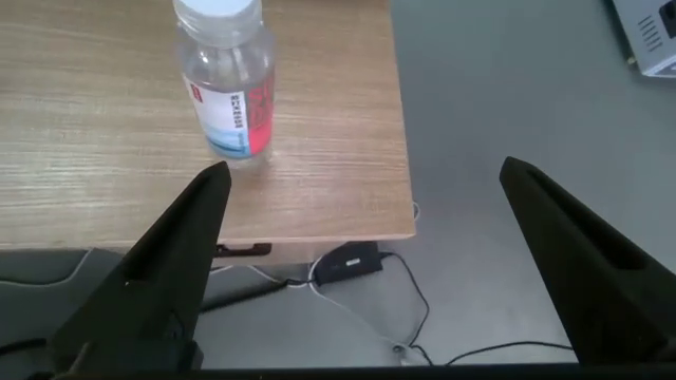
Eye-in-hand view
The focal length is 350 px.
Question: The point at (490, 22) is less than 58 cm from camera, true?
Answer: no

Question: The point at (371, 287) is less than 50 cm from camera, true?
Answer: no

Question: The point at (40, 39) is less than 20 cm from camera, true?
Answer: no

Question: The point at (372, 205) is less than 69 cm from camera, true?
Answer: yes

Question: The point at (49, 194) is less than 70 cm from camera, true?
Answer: yes

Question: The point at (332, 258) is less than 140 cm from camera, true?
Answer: yes

